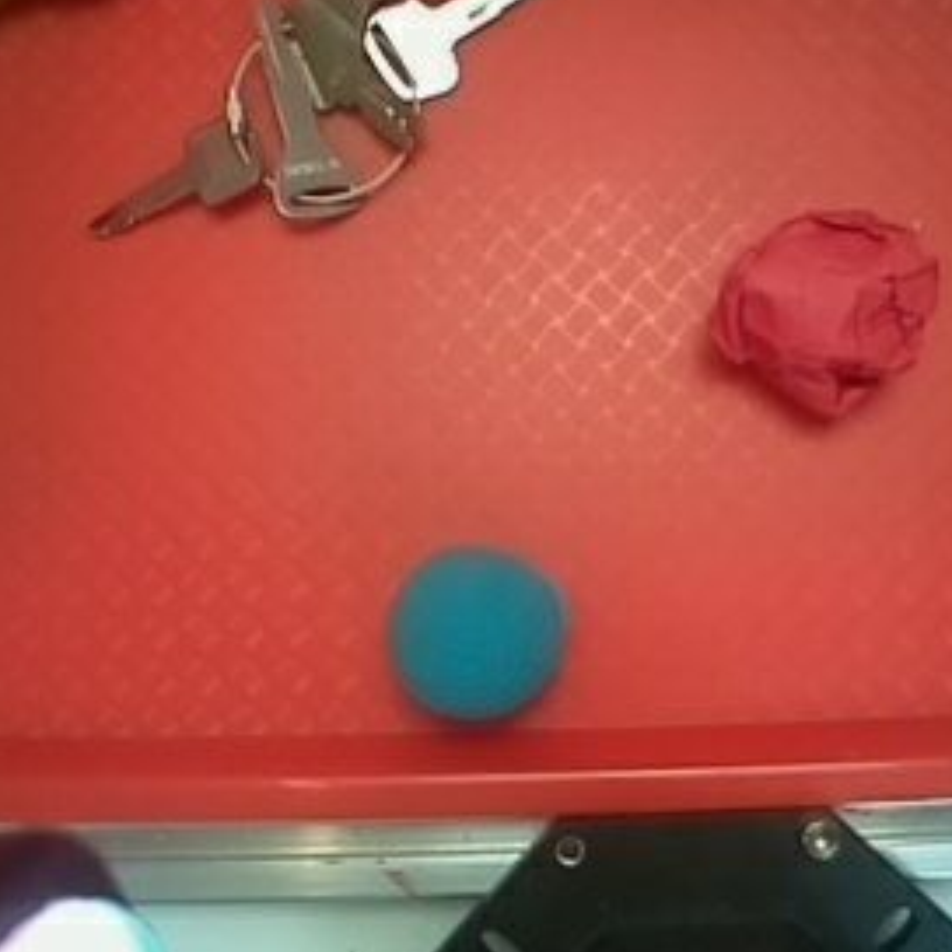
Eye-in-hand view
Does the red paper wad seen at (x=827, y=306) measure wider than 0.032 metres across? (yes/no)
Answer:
yes
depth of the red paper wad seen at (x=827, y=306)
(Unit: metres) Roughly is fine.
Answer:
0.26 metres
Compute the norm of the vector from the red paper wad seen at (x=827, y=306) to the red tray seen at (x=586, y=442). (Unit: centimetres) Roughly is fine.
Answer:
7 centimetres
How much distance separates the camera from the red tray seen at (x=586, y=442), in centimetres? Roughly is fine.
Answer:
29 centimetres
